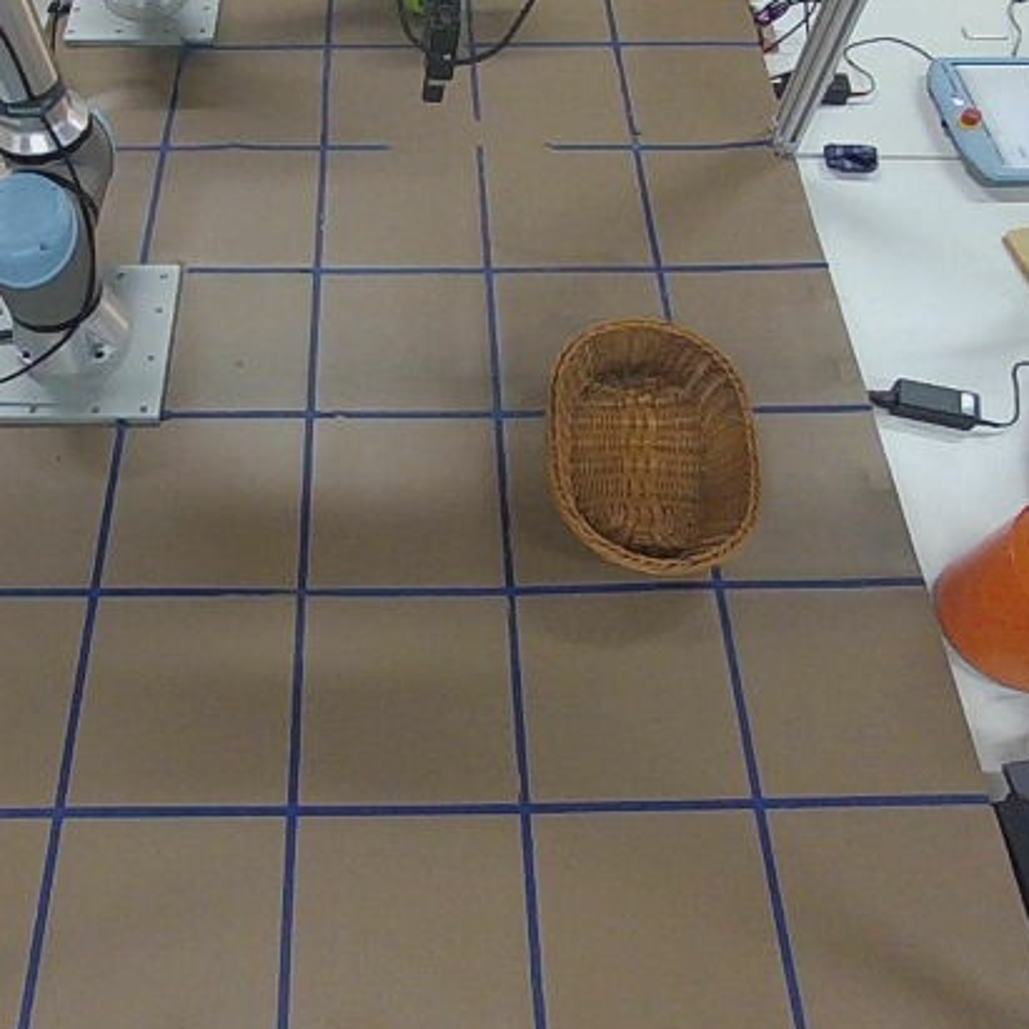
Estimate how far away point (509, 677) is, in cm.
101.3
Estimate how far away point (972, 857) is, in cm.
91.6
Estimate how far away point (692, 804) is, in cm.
94.7
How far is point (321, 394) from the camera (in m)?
1.200
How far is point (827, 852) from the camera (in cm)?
92.3
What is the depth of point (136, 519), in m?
1.115
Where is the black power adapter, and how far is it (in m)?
(910, 401), 1.256 m
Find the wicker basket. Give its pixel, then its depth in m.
(654, 441), 1.139 m
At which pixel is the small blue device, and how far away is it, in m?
(839, 158), 1.491 m
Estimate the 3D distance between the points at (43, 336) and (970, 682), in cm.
117.8
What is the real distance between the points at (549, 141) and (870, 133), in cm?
56.6
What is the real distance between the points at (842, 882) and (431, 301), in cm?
82.9
